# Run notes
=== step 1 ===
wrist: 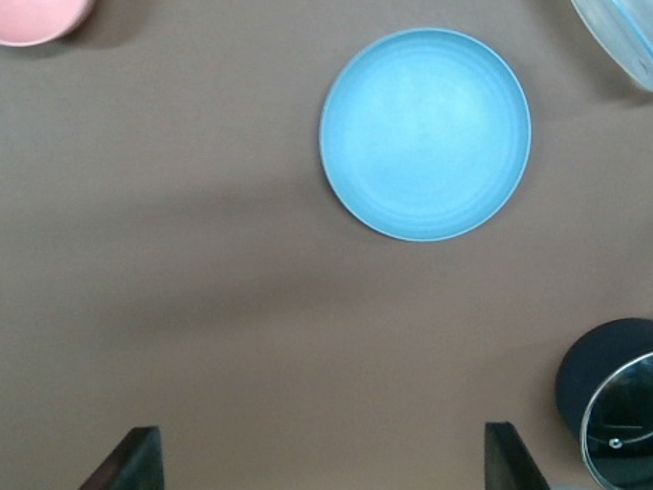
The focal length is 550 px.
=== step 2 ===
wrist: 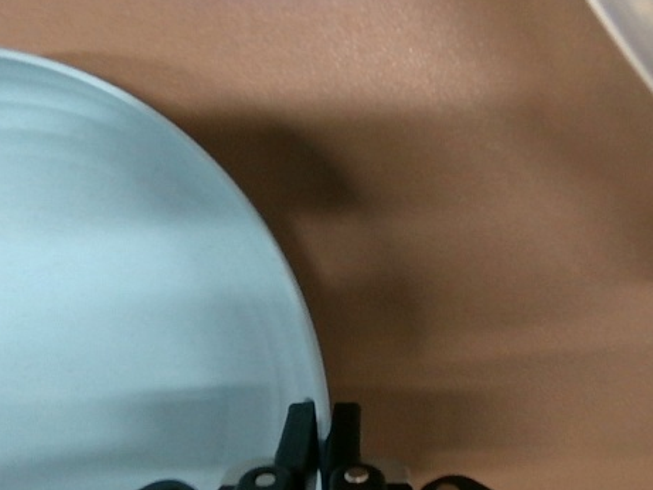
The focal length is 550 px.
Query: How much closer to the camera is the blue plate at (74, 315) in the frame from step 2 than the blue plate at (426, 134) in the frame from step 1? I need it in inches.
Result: 14.2 in.
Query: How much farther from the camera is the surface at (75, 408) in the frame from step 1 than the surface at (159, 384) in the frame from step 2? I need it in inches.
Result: 17.4 in.
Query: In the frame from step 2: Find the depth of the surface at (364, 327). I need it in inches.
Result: 6.5 in.
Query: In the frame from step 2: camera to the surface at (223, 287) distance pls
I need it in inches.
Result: 6.4 in.
